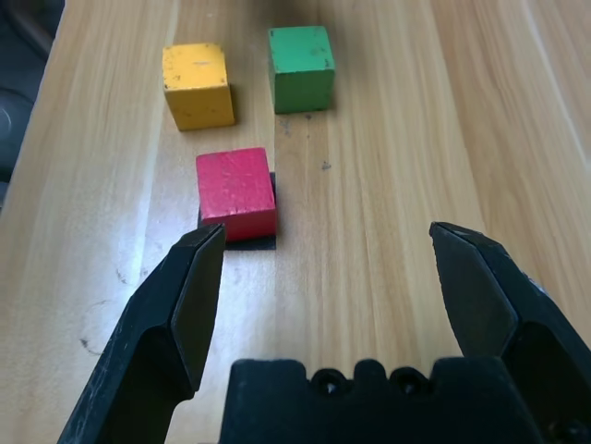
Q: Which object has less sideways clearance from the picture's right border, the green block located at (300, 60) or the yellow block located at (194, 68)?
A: The green block
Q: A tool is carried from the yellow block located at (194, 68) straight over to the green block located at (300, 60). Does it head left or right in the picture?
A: Right
